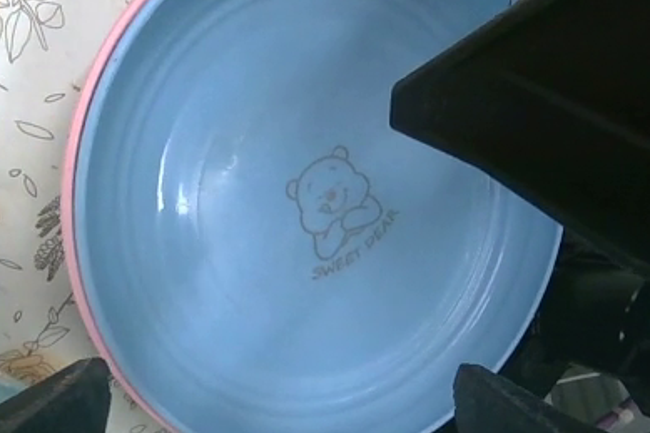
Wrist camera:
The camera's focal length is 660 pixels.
Lateral shift needed to align the end effector with the blue plate at (296, 271)? Give it in cm. -> right 0.5
After a 20 centimetres push forward along its pointing axis, is the end effector still shy of the blue plate at (296, 271)? True or false? -> False.
